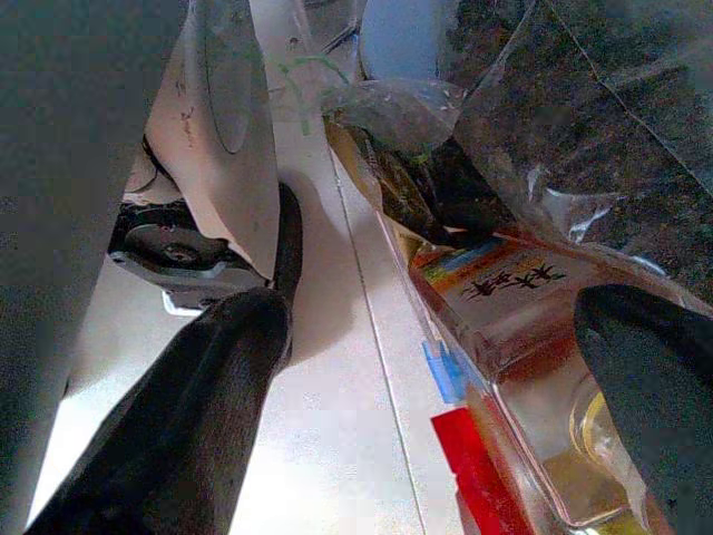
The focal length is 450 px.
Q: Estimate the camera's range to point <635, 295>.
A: roughly 8.8cm
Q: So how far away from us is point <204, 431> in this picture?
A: roughly 6.3cm
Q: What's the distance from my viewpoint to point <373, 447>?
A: roughly 57.2cm
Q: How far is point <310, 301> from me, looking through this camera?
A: roughly 58.9cm
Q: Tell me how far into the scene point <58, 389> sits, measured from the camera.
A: roughly 9.1cm
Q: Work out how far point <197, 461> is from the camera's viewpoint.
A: roughly 6.2cm
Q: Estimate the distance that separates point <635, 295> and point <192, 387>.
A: roughly 8.2cm
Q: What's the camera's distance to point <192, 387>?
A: roughly 6.5cm
